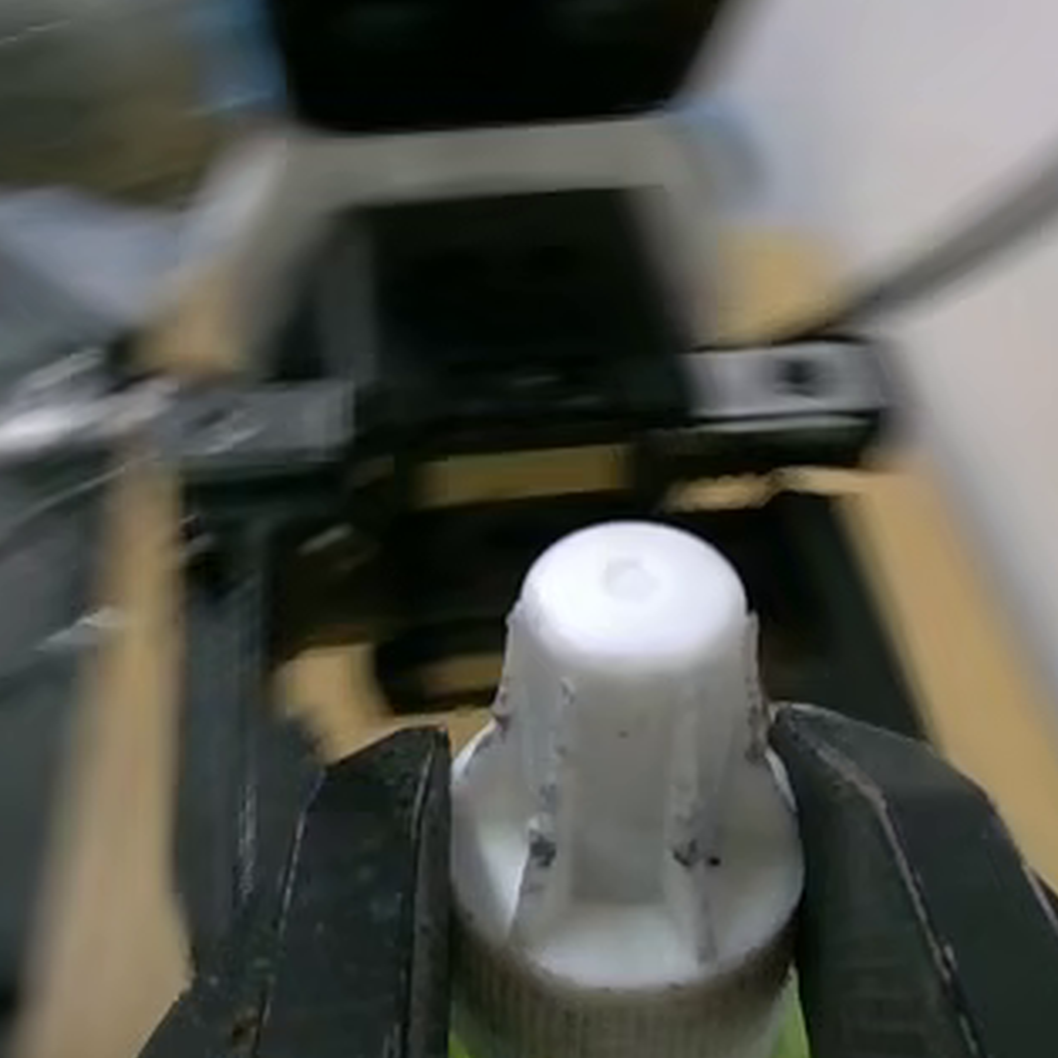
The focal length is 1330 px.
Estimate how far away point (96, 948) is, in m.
0.36
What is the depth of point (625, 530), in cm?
8.6
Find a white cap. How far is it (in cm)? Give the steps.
Position in the image: (625, 844)
Edge pixels: (456, 827), (793, 827)
Size in the image = 793 − 456 = 337 px
Actual size ≈ 2.3 cm
Depth = focal length × actual size ÷ size in the image = 1330 × 2.3 ÷ 337 = 9.1 cm
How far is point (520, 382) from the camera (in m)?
0.14
